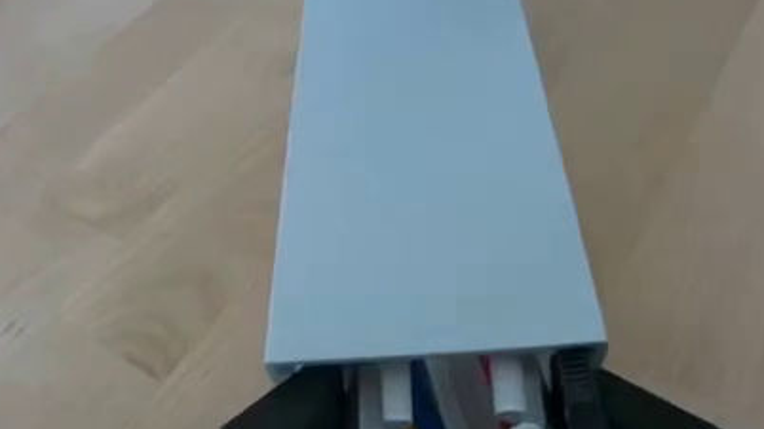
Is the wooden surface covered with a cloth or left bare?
Left bare, with no cloth
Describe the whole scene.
A long, smooth, pale blue-white object with a flat top stretches away from the camera over a light wooden surface. Dark gripper parts show at the bottom edge, along with some white, blue and red items beneath the near end of the object. The rest of the wood is clear, and the picture is a little blurry.
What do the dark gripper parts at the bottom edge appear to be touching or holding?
They appear to be at the near end of a long, pale blue-white, box-like object.
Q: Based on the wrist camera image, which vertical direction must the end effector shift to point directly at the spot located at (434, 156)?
up
